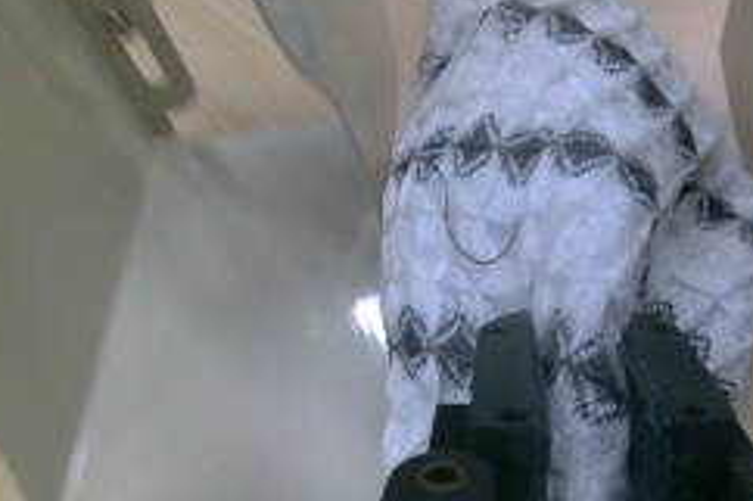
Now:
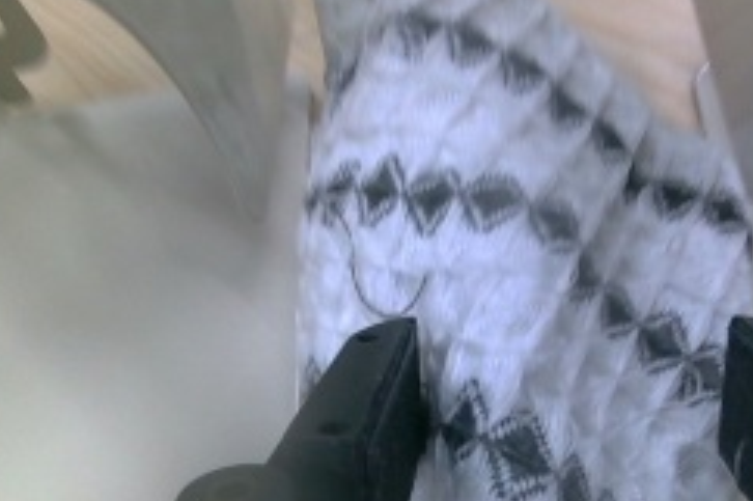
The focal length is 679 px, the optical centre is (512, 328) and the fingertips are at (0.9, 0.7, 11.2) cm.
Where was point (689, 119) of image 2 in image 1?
[736, 154]
